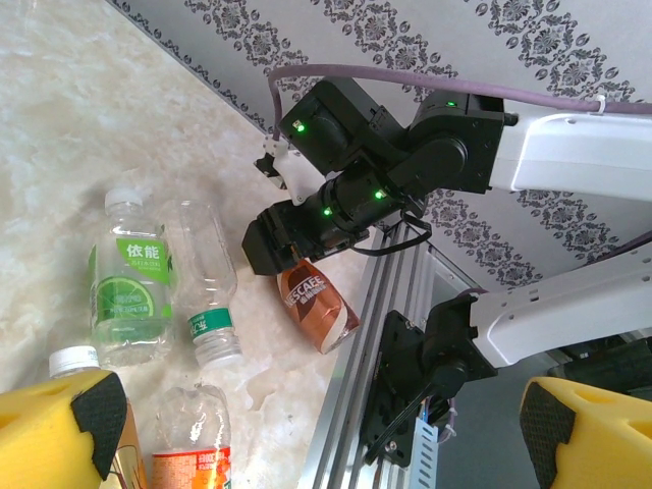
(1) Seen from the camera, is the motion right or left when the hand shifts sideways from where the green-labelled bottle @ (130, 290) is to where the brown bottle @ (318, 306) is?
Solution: Right
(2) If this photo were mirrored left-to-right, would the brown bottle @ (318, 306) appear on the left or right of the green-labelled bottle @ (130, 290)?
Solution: Left
